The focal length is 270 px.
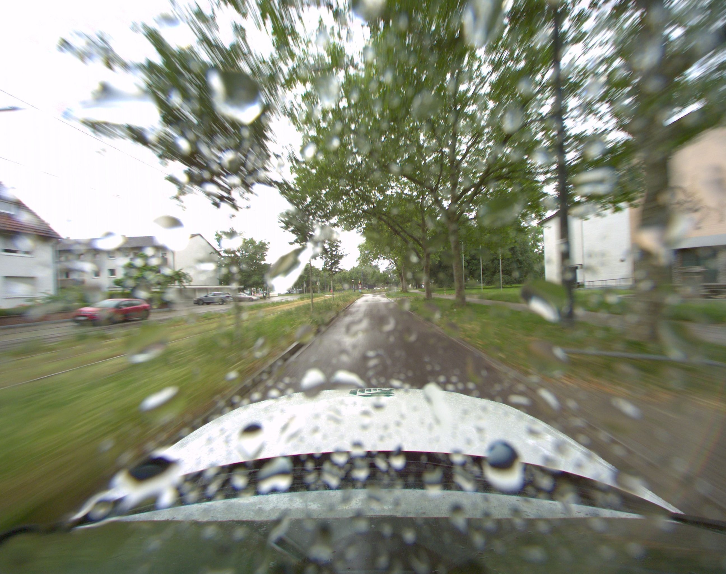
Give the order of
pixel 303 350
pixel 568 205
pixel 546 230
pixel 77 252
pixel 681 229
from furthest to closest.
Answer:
pixel 77 252
pixel 546 230
pixel 681 229
pixel 568 205
pixel 303 350

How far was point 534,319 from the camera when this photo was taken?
966 cm

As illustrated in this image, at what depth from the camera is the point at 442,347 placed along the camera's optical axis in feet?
22.6

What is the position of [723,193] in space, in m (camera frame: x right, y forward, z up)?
(29.34, 22.45, 7.46)

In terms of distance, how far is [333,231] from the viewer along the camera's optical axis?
1380cm

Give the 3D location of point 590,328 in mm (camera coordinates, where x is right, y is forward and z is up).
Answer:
(6357, 7749, -1219)

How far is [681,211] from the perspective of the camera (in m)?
24.3

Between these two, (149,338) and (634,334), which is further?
(149,338)

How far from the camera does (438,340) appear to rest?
7.82 m

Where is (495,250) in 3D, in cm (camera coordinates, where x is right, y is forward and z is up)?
(1210, 2582, 331)

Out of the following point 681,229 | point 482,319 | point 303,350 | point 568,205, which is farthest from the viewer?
point 681,229

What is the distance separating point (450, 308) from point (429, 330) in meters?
6.02

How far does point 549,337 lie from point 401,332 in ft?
13.6

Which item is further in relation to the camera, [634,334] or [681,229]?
[681,229]

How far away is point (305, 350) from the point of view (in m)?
6.67

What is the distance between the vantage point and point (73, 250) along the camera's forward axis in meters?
42.1

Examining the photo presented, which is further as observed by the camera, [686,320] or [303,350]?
[686,320]

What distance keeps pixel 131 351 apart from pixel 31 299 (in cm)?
2066

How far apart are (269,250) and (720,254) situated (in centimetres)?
5859

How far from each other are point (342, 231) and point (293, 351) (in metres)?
21.1

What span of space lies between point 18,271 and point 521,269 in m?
54.7

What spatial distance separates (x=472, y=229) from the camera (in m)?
27.0

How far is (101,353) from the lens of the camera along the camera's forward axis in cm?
767
